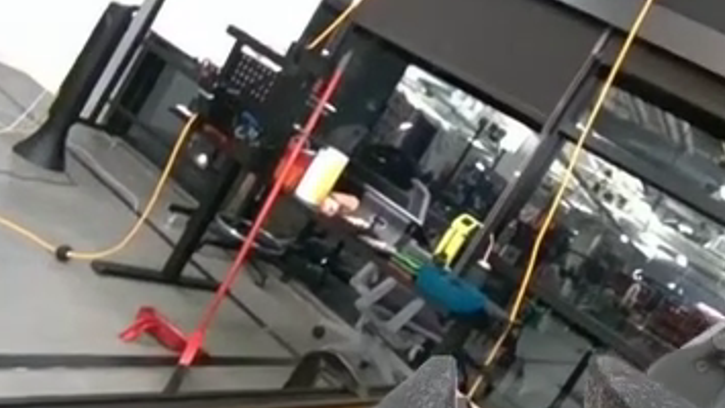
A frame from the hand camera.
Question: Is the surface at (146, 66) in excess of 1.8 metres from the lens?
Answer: yes

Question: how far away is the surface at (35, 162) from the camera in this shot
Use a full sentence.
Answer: From where the picture was taken, the surface at (35, 162) is about 3.64 metres away.

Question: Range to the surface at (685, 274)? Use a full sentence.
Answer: From where the picture was taken, the surface at (685, 274) is about 3.21 metres away.

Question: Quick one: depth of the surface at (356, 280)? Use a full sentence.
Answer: Looking through the camera, the surface at (356, 280) is about 3.43 metres away.

